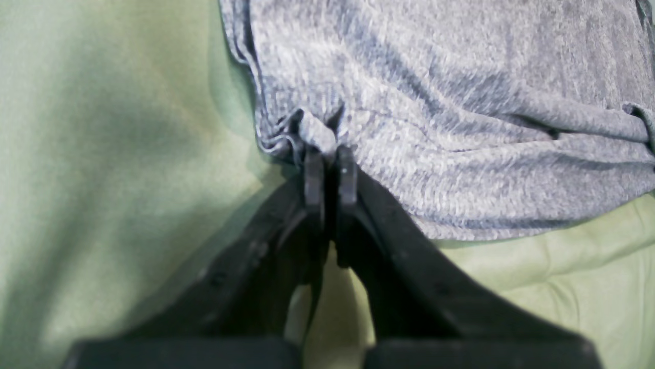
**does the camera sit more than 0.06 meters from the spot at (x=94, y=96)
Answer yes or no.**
yes

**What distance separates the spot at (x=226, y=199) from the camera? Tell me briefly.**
Looks like 0.108 meters.

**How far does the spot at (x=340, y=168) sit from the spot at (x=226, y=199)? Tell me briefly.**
Just about 0.047 meters.

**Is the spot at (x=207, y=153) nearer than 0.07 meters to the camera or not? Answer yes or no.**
no

